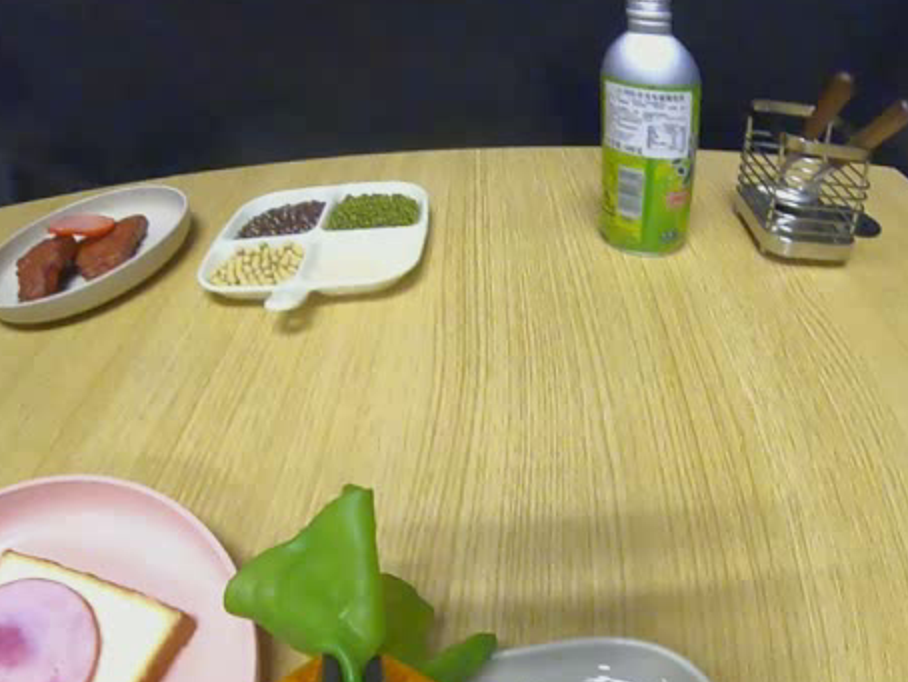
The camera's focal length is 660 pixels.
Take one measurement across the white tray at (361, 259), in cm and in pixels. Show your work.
Physical span ≈ 17.1 cm
Edge pixels: (198, 268), (431, 218)
Span in pixels = √((431 − 198)² + (268 − 218)²) = 238 px
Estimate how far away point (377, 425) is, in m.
0.316
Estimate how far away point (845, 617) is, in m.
0.189
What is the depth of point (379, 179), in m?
0.543
